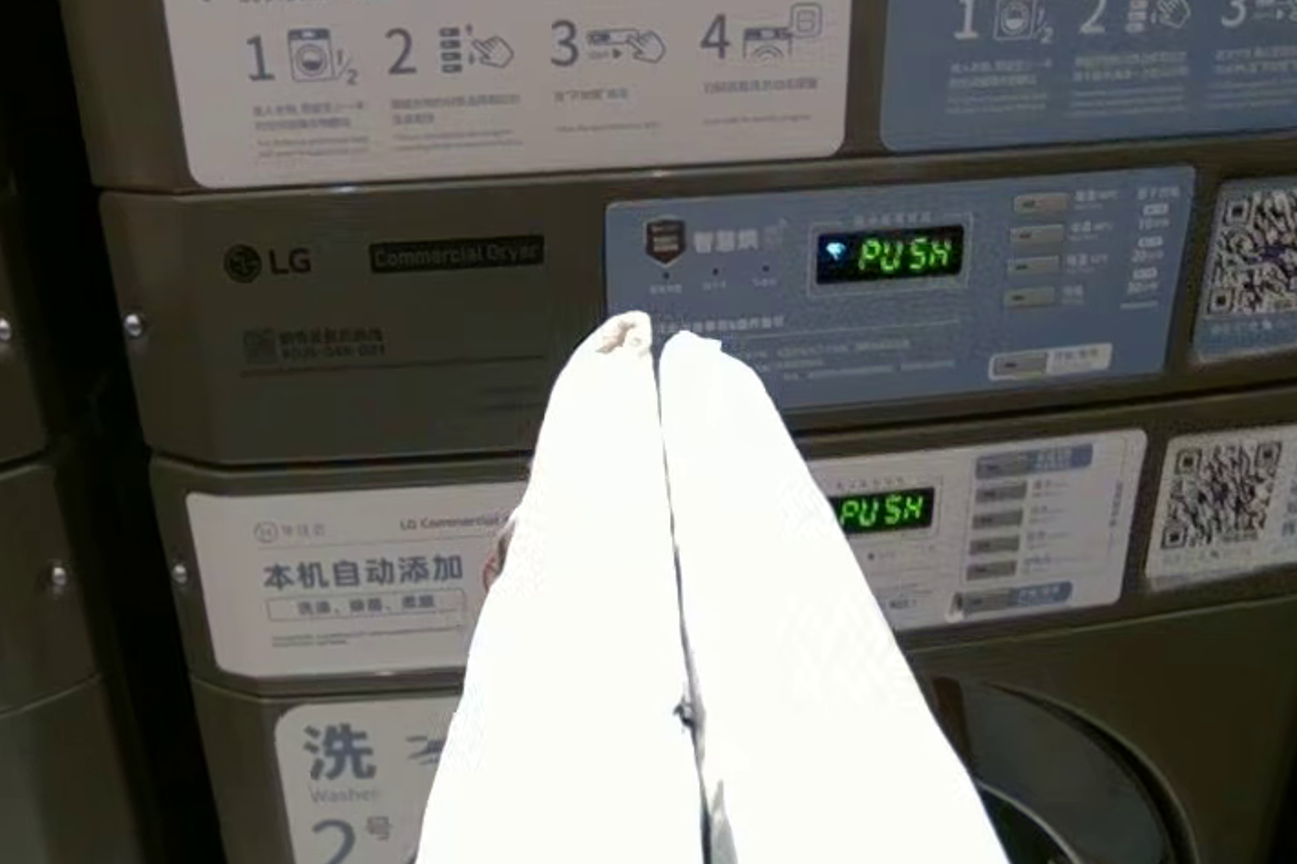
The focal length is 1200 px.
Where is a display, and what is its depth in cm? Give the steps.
Location: (874, 254)
Endpoints: (816, 259), (963, 250)
Apparent size = √((963 - 816)² + (259 - 250)²) = 147 px
Actual size ≈ 6.9 cm
Depth = focal length × actual size / apparent size = 1200 × 6.9 / 147 = 56.3 cm
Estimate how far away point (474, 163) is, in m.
0.509
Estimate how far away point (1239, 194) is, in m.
0.557
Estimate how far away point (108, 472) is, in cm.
62.2
